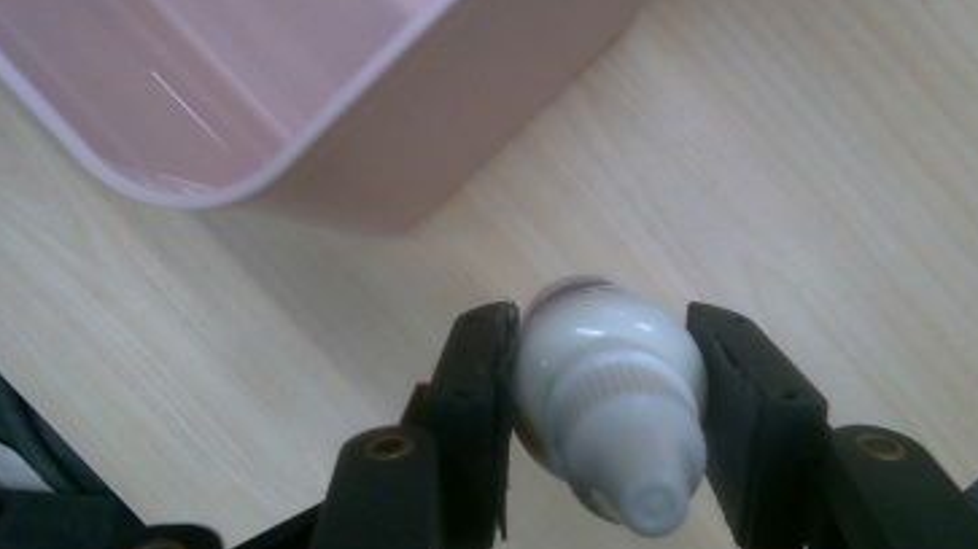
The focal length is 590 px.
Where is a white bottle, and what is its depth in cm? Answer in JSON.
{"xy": [610, 375], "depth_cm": 7.8}
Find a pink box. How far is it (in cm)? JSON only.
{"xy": [243, 127], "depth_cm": 23.1}
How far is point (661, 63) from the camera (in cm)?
22.7
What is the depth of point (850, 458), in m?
0.07
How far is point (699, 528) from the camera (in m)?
0.24
